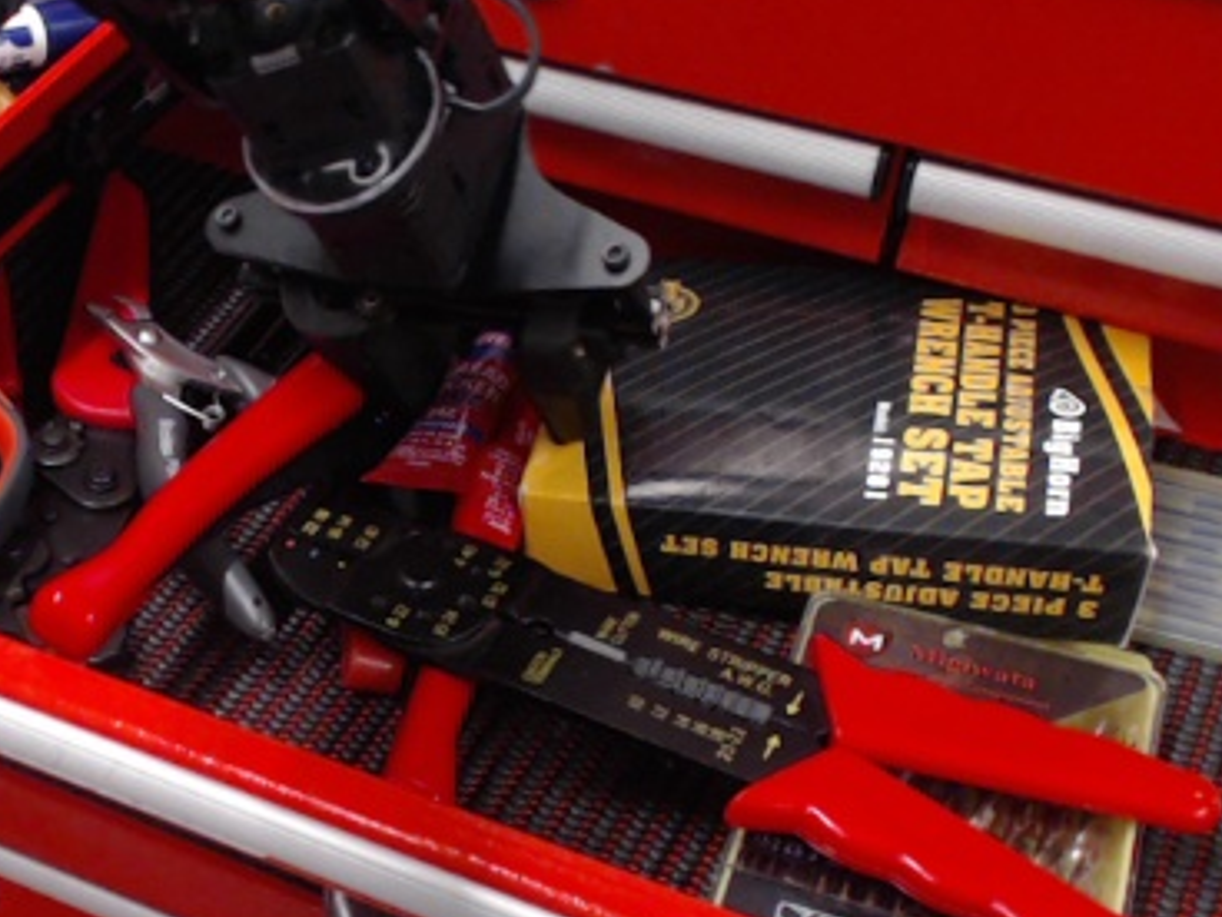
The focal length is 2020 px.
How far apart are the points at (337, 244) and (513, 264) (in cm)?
3.6
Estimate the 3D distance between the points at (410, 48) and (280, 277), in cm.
10.0
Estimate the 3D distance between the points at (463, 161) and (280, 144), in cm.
4.7
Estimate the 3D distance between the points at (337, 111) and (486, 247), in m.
0.063
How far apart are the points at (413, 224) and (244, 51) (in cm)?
5.4
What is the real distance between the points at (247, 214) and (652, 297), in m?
0.092
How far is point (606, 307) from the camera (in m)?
0.425
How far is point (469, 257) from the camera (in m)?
0.416
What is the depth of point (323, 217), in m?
0.384
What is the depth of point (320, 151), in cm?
37.8
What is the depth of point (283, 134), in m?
0.372
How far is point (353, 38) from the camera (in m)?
0.350
